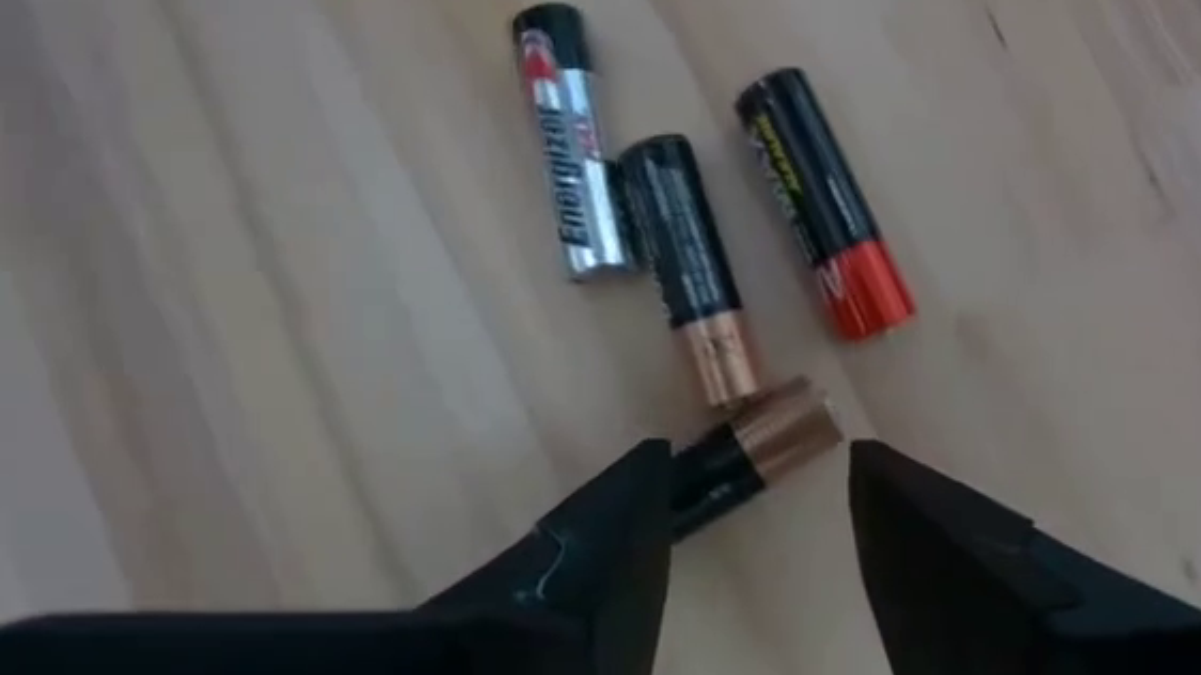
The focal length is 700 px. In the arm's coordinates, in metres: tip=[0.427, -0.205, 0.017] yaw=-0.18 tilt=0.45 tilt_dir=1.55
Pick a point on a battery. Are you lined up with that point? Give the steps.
Battery: pixel (819, 195)
Spot straight below the gripper: (756, 466)
Offset right in the picture ≈ 0.011 m
Offset up in the picture ≈ 0.046 m
Picture right, in the arm's axes = (cos(yaw), sin(yaw)) = (cos(-0.18), sin(-0.18)) = (0.984, -0.179)
Picture up, in the arm's axes = (-sin(yaw), cos(yaw)) = (0.179, 0.984)
Move = offset right × picture right + offset up × picture up = 0.011 × (0.984, -0.179) + 0.046 × (0.179, 0.984) = (0.019, 0.043) m
New position = tip + move = (0.427, -0.205) + (0.019, 0.043) = (0.446, -0.162) m
Distance to move = √(0.019² + 0.043²) = 0.047 m
Lined up (within 0.02 m)? 0.047 ≥ 0.02, so no
